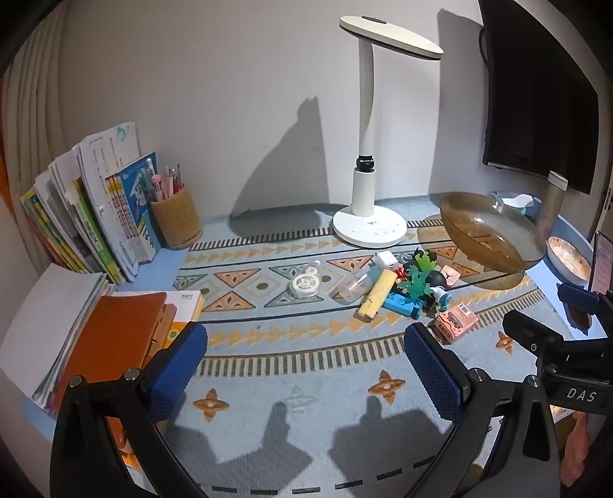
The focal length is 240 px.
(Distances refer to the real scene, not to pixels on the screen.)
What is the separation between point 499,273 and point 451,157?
32.8 centimetres

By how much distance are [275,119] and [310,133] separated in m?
0.079

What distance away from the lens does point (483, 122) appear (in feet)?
1.367

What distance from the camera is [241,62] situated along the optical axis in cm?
34.0

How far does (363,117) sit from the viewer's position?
373 mm

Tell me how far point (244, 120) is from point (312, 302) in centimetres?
38.3

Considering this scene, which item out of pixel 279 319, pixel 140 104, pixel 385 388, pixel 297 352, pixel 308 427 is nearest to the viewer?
pixel 308 427

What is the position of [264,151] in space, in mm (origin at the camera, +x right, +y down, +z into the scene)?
(-84, -226, 466)

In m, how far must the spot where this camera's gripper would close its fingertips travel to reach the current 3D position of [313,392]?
0.151

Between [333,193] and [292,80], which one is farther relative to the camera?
[333,193]

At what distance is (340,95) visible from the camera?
0.401 metres

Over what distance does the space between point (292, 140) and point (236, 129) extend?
12.2 cm

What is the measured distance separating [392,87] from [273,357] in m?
0.555

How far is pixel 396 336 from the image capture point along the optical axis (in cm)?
27.6

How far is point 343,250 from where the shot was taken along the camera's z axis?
0.429 metres

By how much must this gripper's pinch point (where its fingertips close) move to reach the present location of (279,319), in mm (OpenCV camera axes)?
(-33, 52, 184)

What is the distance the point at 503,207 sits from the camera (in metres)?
0.420

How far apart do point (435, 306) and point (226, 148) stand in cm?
49.7

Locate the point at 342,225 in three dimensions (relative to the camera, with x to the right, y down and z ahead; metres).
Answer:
(0.079, -0.062, 0.468)

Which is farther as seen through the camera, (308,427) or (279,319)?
(279,319)

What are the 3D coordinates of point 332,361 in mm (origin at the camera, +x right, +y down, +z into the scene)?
(35, 125, 258)

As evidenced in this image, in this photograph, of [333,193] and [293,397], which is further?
[333,193]

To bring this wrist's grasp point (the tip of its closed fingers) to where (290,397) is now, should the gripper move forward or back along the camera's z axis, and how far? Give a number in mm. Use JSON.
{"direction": "forward", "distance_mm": 95}

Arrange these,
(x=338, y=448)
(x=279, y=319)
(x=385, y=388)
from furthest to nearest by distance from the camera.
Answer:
1. (x=279, y=319)
2. (x=385, y=388)
3. (x=338, y=448)

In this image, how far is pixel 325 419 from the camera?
0.661 ft

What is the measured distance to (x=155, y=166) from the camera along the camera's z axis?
1.429ft

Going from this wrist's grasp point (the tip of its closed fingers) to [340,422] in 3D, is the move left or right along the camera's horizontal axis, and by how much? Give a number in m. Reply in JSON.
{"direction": "right", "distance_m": 0.039}
